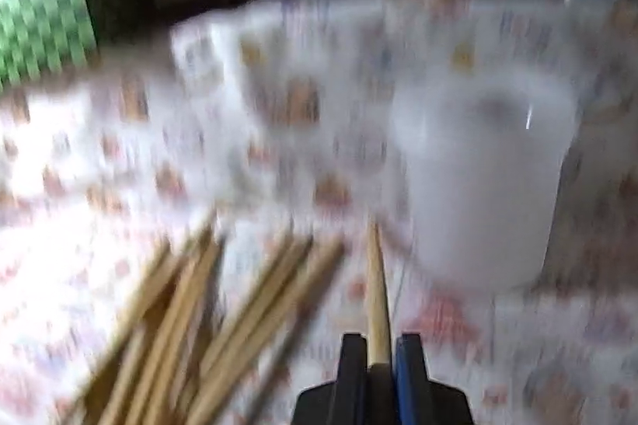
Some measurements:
In photo terms, if a rope tied to the cup is pulled leftwards, does the cup move away from the centre or toward the centre? Toward the centre
Is the horizontal gap from the cup to the left edge bigger than half the image width? Yes
